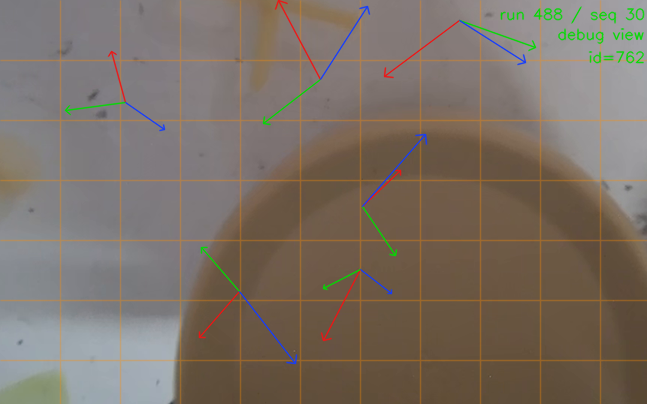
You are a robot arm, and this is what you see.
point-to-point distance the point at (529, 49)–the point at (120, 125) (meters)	0.083
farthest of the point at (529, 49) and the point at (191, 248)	point at (191, 248)
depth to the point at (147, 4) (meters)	0.102
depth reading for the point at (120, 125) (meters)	0.111
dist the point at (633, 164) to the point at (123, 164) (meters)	0.108
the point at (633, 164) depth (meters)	0.100
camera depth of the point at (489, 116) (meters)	0.101
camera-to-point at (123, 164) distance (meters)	0.114
